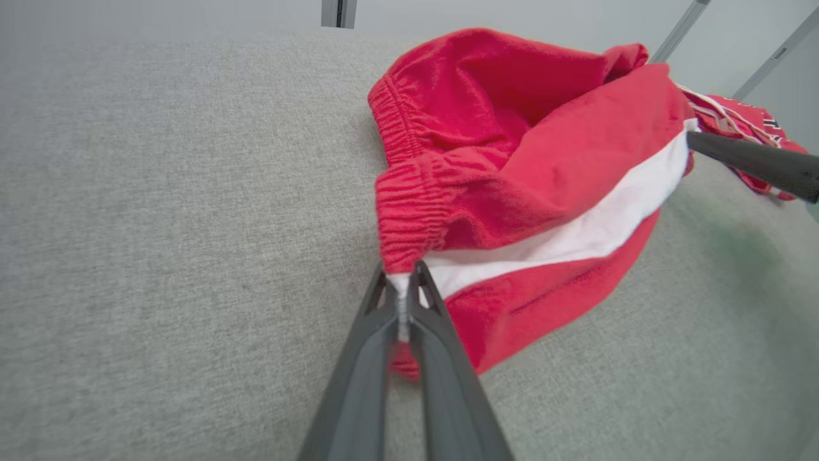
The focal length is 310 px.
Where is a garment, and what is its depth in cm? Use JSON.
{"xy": [544, 166], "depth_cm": 13.9}
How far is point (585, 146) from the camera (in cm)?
15.4
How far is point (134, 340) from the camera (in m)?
0.100
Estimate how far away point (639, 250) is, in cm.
17.6
